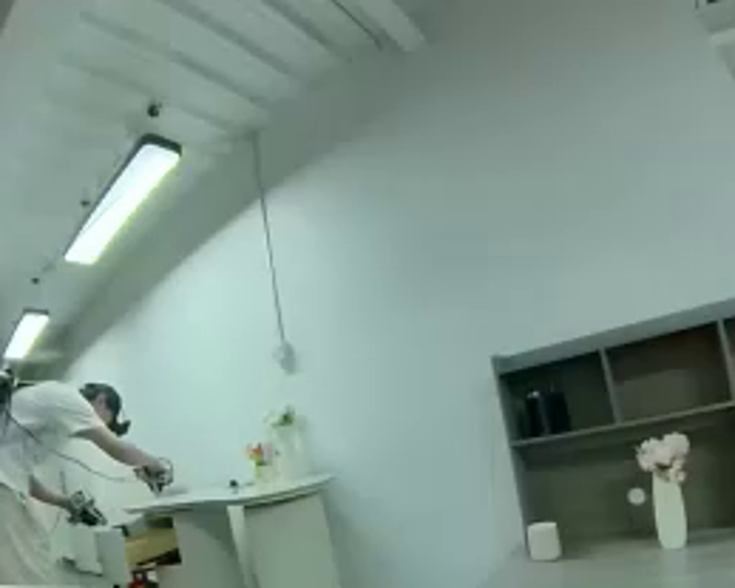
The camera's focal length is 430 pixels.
What's the z-distance of the surface at (600, 166) from the camera?
=> Around 1.24 metres.
Does the camera see the desk at (713, 575) from a shorter distance than the surface at (211, 558)? Reply YES or NO.
=> YES.
Estimate the distance that separates the desk at (713, 575) and the surface at (600, 166).
=> Around 1.15 metres.
the depth at the surface at (486, 396)?
=> Around 1.33 metres.
What's the z-distance of the surface at (330, 21) from the camera?
=> Around 1.87 metres.
How far into the scene is the surface at (41, 319), counting from the camera?
=> Around 3.12 metres.
Find the distance between the surface at (310, 49) and the camera.
=> Around 2.00 metres.
